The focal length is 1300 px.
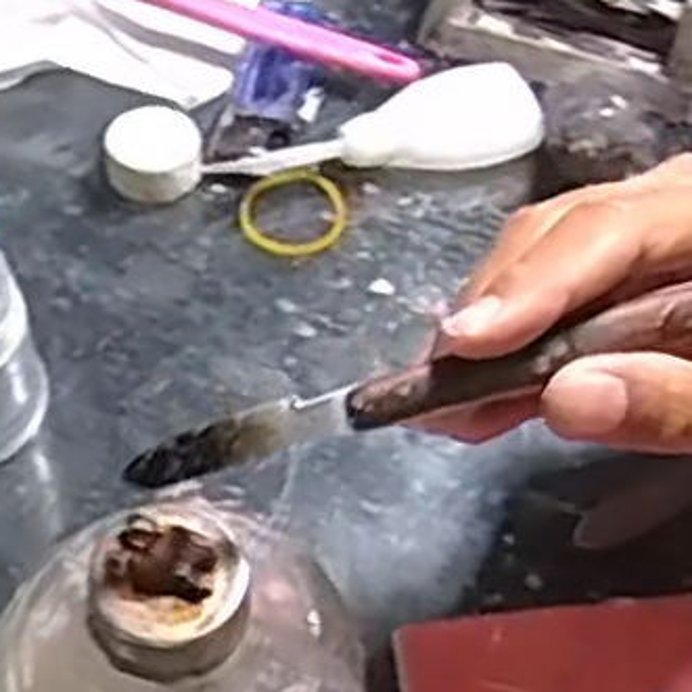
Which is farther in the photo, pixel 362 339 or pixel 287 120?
pixel 287 120

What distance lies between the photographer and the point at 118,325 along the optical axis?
0.371 metres

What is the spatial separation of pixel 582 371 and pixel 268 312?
0.482ft

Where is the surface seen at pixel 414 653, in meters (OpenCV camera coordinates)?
(0.016, 0.071, 0.310)

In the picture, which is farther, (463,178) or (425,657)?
(463,178)

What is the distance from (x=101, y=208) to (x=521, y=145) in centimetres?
13.3

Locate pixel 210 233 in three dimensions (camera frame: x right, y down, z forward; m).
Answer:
(-0.041, -0.034, 0.393)

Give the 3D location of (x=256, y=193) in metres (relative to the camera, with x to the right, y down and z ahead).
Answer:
(-0.028, -0.048, 0.403)

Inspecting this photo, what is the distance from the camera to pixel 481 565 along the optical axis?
0.329m

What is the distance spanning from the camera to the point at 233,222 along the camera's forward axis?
39.4 centimetres

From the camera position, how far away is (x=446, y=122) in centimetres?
40.7

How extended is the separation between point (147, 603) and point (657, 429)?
0.328 feet

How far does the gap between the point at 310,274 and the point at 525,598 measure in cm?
11.7

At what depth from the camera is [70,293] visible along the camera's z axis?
0.378 meters

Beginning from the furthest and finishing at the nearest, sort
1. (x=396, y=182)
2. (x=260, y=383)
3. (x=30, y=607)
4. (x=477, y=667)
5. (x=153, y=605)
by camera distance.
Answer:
(x=396, y=182), (x=260, y=383), (x=477, y=667), (x=30, y=607), (x=153, y=605)

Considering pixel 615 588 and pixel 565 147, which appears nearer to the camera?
pixel 615 588

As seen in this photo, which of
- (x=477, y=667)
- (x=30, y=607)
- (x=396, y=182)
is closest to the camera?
(x=30, y=607)

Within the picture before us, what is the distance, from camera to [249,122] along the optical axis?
40.6 centimetres

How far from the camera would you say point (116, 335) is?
36.9cm

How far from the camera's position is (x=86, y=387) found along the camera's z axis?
1.177 ft

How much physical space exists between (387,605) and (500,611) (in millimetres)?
27

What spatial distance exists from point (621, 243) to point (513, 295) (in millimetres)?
25

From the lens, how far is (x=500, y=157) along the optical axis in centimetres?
40.8
